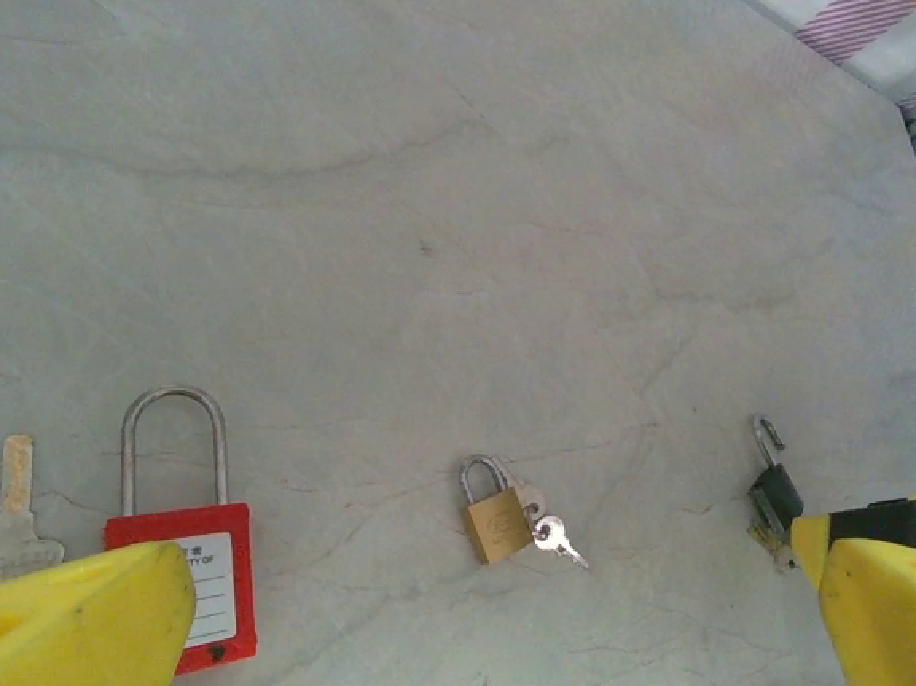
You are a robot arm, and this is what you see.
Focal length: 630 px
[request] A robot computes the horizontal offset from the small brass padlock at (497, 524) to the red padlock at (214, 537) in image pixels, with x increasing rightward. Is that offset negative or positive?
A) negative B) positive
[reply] A
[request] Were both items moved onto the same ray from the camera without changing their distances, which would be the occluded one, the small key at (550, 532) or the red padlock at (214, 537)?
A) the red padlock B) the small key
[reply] B
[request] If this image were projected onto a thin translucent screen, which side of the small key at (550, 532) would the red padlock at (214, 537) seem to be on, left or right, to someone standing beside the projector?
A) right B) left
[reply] B
